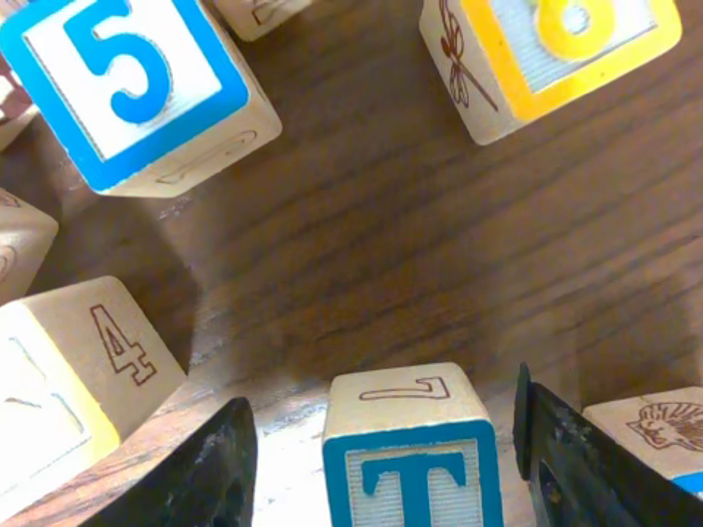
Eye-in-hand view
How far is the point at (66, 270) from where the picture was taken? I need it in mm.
Around 110 millimeters.
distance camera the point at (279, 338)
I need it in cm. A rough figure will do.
Around 11 centimeters.
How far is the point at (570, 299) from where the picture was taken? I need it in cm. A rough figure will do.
Around 11 centimeters.
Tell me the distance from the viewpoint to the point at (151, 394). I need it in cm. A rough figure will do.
Around 10 centimeters.
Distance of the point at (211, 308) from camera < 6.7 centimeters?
No.
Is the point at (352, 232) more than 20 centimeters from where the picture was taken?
No.
